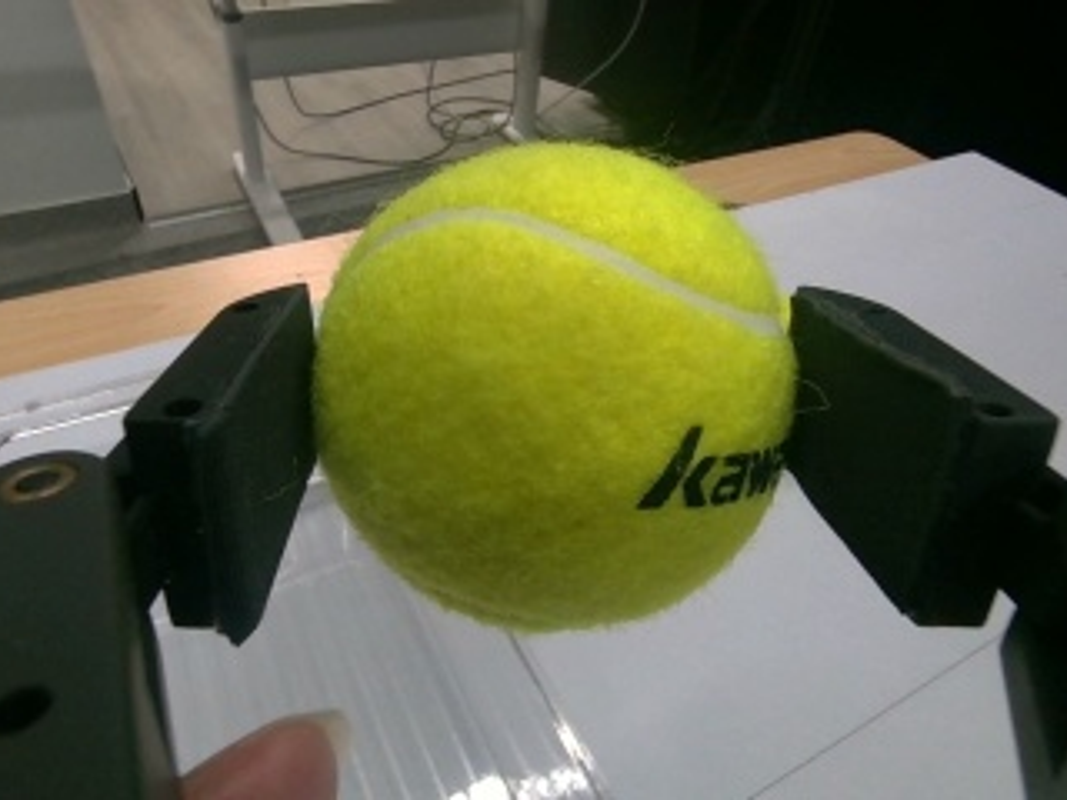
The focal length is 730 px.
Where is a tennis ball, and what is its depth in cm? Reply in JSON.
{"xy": [555, 381], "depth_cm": 6.7}
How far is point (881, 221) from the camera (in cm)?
51.6
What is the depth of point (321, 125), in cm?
219.0
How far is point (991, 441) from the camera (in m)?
0.070
